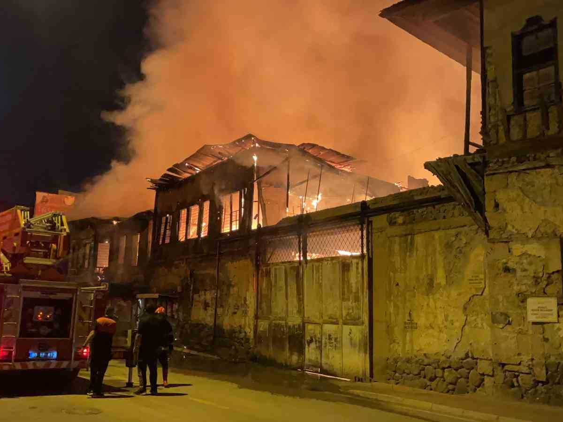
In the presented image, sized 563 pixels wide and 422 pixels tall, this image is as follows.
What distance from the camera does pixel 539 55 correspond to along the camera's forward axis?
10.6m

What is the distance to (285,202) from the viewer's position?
62.5 ft

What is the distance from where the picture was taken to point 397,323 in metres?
12.2

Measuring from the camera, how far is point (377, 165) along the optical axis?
25.2 metres

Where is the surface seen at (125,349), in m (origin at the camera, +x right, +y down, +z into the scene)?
(-3.23, 2.86, 10.43)

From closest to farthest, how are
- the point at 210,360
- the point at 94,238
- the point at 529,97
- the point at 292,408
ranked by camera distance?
the point at 292,408, the point at 529,97, the point at 210,360, the point at 94,238

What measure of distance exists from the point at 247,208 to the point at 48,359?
975 centimetres

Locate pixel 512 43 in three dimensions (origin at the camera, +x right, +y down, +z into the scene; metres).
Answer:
(4.78, -3.48, 10.83)

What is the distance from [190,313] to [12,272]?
10.6m

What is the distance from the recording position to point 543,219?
993 centimetres

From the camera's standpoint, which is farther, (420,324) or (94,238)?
(94,238)

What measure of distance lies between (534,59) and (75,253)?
89.6ft

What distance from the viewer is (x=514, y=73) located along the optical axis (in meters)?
10.7

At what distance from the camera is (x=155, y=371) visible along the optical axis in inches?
376

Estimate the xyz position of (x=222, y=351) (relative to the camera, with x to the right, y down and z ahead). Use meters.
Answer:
(-2.07, 4.94, 17.85)

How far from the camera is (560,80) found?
10021mm

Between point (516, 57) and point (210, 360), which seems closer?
point (516, 57)

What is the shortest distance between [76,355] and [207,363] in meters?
7.00

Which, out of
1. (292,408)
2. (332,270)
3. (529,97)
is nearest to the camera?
(292,408)

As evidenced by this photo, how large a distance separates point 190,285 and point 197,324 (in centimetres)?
163

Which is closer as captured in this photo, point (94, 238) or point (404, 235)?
point (404, 235)

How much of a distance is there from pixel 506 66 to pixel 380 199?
4103mm

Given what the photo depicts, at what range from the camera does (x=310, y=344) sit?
14.5 m
